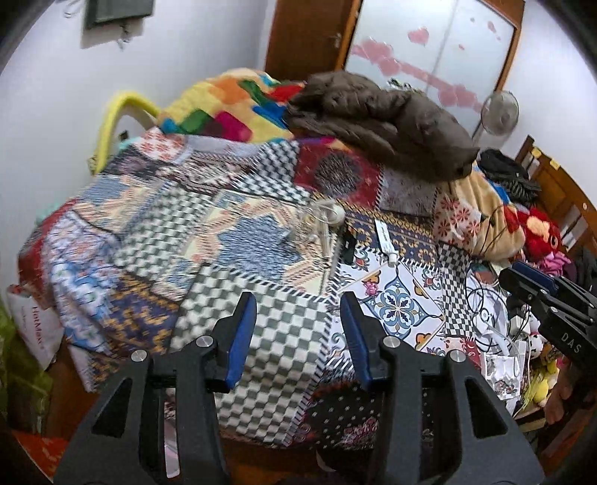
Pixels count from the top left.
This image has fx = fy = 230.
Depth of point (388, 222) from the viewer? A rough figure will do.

about 44 cm

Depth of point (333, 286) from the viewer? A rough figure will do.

about 33 cm

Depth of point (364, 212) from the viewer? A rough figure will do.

about 45 cm

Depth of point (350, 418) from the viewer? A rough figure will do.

about 25 cm

